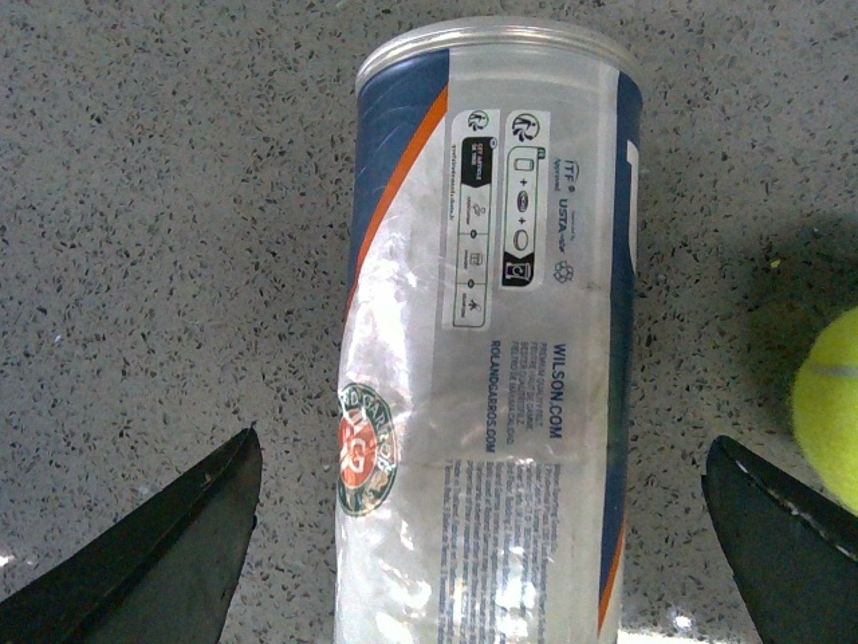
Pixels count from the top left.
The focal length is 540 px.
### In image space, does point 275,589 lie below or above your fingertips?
Point 275,589 appears below the fingertips in the image.

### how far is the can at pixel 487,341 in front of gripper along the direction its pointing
Looks like 1.7 centimetres.

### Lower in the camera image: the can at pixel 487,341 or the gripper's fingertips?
The gripper's fingertips are lower in the camera image.

